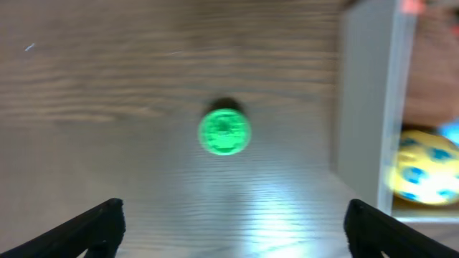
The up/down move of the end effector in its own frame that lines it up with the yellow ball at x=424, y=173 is 1.5 inches down.
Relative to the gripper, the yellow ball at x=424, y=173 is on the right.
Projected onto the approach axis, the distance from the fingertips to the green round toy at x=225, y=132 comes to 6.2 inches.
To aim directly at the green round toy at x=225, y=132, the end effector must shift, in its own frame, down.
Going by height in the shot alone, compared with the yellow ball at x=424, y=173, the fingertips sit lower.
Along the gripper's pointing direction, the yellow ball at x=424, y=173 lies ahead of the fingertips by 3.0 inches.
